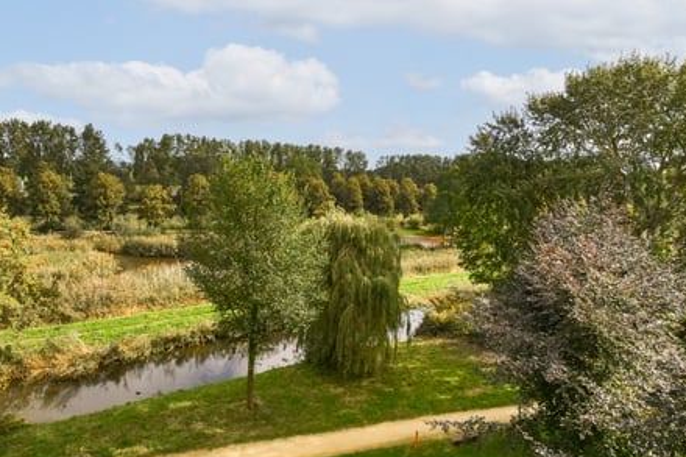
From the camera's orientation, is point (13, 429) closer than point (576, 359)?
No

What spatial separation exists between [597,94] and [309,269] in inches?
444

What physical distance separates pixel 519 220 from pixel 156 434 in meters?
13.9

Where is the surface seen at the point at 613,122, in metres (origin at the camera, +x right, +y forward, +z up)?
(8.92, 19.88, 3.55)

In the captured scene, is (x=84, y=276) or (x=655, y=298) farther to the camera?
(x=84, y=276)

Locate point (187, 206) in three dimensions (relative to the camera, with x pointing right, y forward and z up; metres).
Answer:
(-5.24, 19.68, 0.76)

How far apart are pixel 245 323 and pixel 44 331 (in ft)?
49.9

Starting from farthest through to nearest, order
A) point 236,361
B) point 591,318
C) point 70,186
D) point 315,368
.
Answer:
point 70,186 → point 236,361 → point 315,368 → point 591,318

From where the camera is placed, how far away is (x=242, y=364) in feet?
89.9

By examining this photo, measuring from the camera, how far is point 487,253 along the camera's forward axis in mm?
23383

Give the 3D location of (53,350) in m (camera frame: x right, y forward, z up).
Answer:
(-12.35, 25.16, -5.14)

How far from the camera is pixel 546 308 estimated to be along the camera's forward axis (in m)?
10.9

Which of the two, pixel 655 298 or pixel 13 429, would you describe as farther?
pixel 13 429

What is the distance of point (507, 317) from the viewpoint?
11.5 m

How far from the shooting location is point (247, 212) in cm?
1822

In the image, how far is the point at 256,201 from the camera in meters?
18.1

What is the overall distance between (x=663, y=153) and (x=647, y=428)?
12.6m

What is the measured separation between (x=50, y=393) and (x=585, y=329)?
20449 millimetres

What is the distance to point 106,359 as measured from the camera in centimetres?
2567

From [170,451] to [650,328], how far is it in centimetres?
1328

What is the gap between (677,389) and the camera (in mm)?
9712

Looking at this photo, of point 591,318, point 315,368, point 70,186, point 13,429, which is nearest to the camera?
point 591,318

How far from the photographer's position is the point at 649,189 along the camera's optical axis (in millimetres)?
19387
